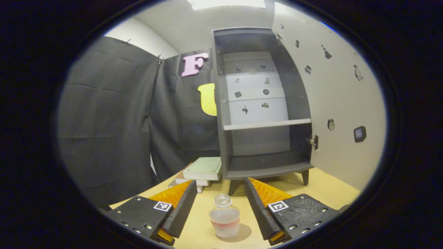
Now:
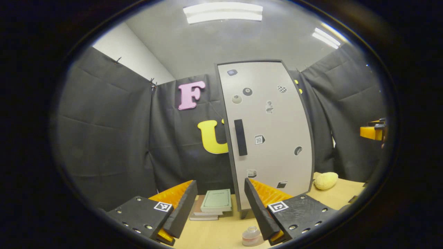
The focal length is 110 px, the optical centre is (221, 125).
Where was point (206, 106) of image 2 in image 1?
[207, 72]
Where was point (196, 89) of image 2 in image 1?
[200, 59]
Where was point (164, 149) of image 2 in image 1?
[163, 113]
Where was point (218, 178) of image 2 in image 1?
[214, 144]
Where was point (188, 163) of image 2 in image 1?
[184, 126]
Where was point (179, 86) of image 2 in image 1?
[183, 58]
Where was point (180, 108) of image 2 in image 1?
[182, 74]
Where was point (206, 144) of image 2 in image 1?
[204, 106]
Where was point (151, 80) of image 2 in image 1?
[159, 56]
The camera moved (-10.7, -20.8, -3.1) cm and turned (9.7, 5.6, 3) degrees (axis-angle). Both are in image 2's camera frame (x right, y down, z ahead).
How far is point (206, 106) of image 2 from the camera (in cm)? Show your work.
In image 1: (207, 72)
Lens distortion: too large to triangulate
Estimated depth ≈ 109.0 cm
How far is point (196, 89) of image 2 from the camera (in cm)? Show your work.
In image 1: (200, 59)
Lens distortion: too large to triangulate
Estimated depth ≈ 116.8 cm
